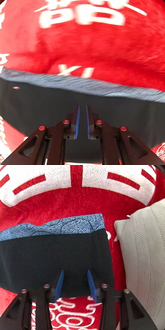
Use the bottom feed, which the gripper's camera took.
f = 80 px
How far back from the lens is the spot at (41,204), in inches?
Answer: It's 5.7 inches away.
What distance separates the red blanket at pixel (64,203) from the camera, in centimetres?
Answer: It's about 15.0 centimetres away.
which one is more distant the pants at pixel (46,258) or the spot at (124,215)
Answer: The spot at (124,215) is further.
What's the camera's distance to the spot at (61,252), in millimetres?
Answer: It's 136 millimetres away.
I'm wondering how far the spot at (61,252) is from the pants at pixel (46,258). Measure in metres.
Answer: Estimated: 0.031 metres.
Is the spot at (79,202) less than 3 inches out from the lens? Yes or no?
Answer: no
